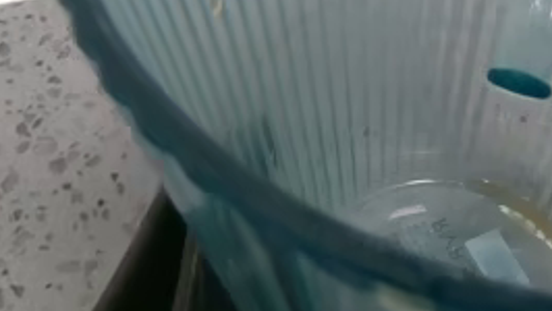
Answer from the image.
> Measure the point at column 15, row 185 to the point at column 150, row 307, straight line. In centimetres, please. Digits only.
11.0
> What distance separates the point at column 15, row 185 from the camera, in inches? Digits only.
7.1
